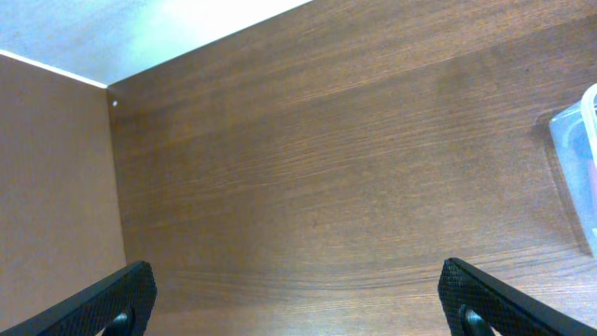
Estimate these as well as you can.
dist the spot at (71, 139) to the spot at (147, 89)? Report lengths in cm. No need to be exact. Close to 15 cm.
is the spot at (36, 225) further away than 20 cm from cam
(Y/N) Y
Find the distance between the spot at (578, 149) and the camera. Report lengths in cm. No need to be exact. About 33 cm.
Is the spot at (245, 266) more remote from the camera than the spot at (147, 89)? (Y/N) N
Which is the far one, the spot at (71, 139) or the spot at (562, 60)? The spot at (71, 139) is farther.
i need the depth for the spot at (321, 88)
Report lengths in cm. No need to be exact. I'd say 44 cm.
